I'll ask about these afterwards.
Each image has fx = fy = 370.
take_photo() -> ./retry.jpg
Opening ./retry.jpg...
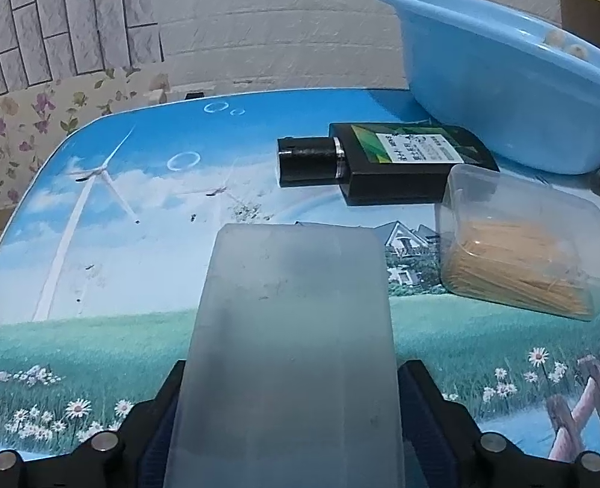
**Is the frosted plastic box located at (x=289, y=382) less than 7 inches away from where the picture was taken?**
Yes

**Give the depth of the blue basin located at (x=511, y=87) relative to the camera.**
Its depth is about 7.0 inches.

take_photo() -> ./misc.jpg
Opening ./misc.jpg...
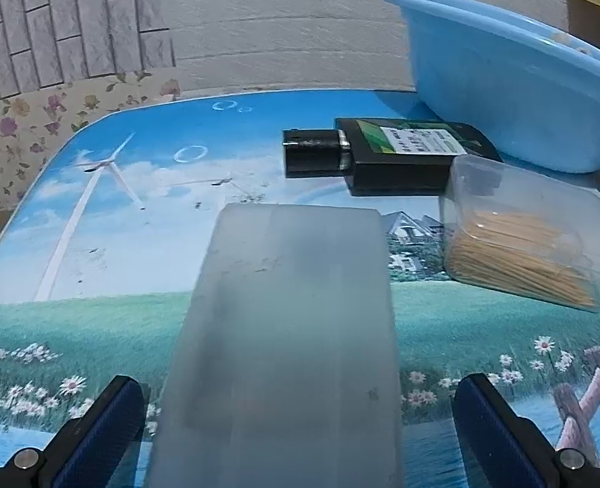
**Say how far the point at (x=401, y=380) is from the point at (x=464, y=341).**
Somewhere around 1.2 inches.

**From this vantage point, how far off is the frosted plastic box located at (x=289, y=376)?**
Depth: 4.4 inches.

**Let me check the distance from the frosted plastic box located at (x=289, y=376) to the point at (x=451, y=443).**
About 2.3 inches apart.

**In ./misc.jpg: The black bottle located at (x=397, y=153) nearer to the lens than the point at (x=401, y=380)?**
No

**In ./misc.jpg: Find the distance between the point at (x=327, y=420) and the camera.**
I'd say 4.0 inches.

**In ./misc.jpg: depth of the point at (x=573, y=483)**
Roughly 1.8 inches.

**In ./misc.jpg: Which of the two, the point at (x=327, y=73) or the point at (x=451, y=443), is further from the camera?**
The farther one is the point at (x=327, y=73).

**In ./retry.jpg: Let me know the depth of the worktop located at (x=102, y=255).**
Estimated at 6.5 inches.

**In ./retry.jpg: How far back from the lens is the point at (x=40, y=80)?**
26.1 inches from the camera.

